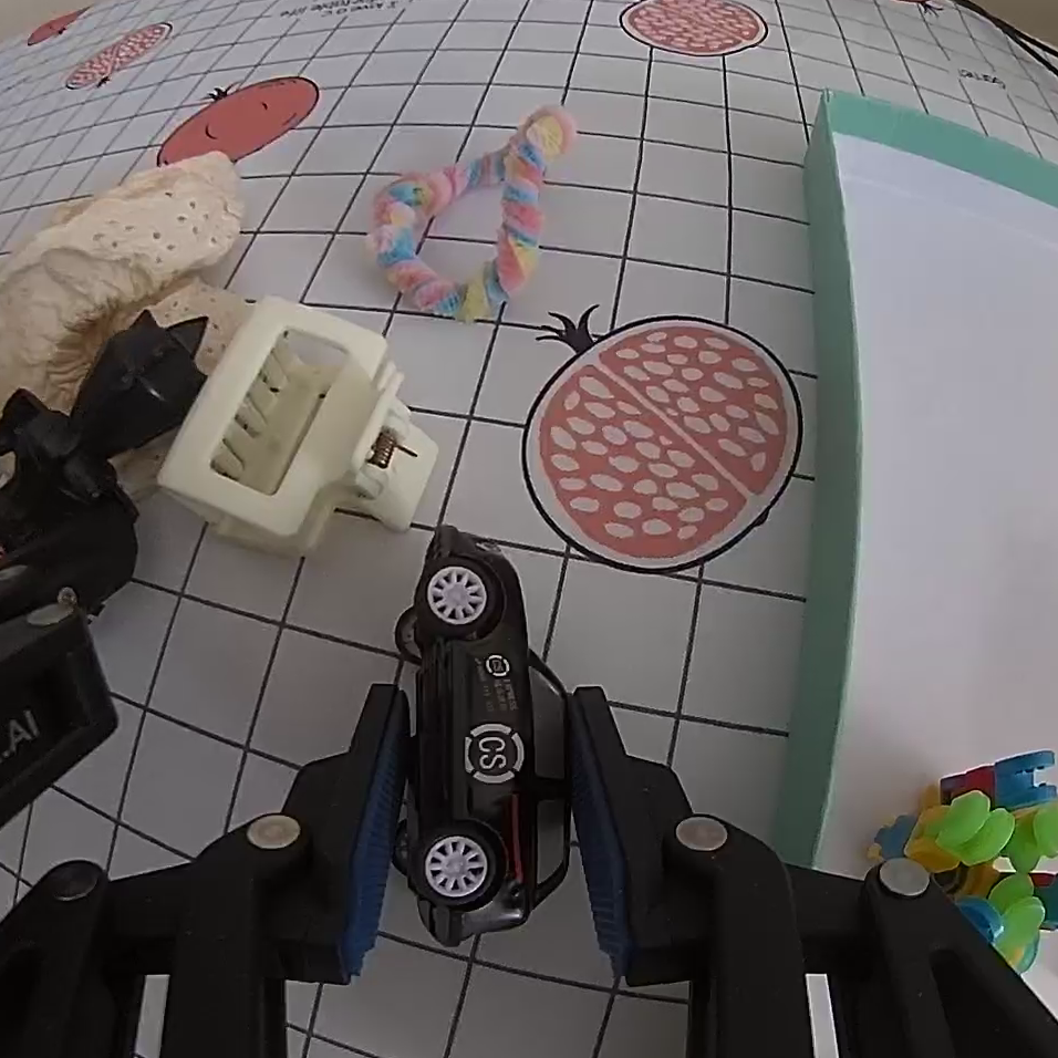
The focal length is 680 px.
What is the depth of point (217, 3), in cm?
29.6
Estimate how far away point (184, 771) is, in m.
0.137
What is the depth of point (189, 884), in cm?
6.5
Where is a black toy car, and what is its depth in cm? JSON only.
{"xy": [487, 807], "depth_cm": 9.9}
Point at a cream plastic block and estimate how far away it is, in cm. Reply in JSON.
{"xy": [297, 427], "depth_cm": 14.0}
